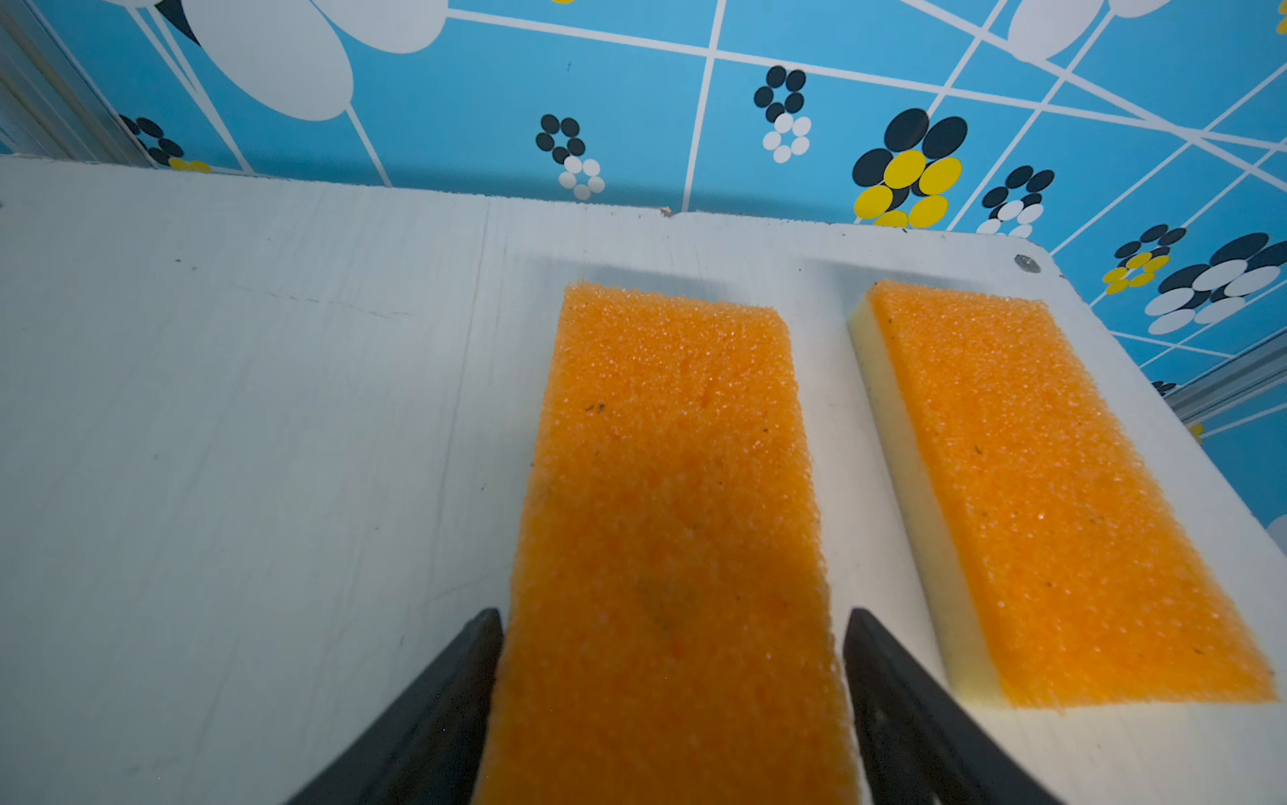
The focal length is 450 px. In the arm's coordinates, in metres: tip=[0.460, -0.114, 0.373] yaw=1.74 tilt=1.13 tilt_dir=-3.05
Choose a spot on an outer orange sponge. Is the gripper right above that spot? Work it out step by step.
Outer orange sponge: pixel (1031, 488)
Going straight down, the gripper lands at: (668, 633)
Offset right in the picture: about 0.097 m
Offset up in the picture: about 0.033 m
Picture right, in the arm's axes = (cos(yaw), sin(yaw)) = (cos(1.74), sin(1.74)) = (-0.168, 0.986)
Picture up, in the arm's axes = (-sin(yaw), cos(yaw)) = (-0.986, -0.168)
Move = offset right * picture right + offset up * picture up = 0.097 * (-0.168, 0.986) + 0.033 * (-0.986, -0.168) = (-0.049, 0.090) m
New position = tip + move = (0.460, -0.114) + (-0.049, 0.090) = (0.411, -0.024) m
Distance to move = sqrt((-0.049)^2 + 0.090^2) = 0.102 m
Lined up (within 0.02 m)? 0.102 >= 0.02, so no
